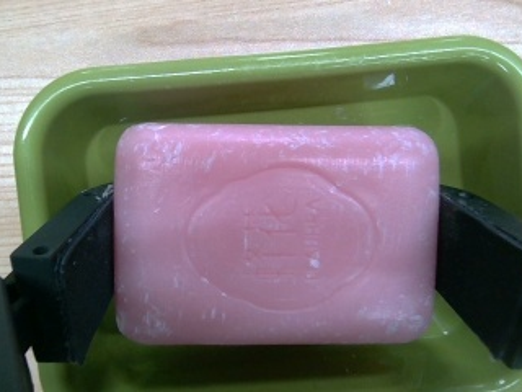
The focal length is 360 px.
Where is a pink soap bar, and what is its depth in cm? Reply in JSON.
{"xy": [273, 234], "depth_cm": 7.3}
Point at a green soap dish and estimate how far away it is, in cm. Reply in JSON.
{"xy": [491, 105], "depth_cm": 9.1}
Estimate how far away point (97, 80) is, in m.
0.083
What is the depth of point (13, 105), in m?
0.117
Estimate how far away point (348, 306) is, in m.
0.075
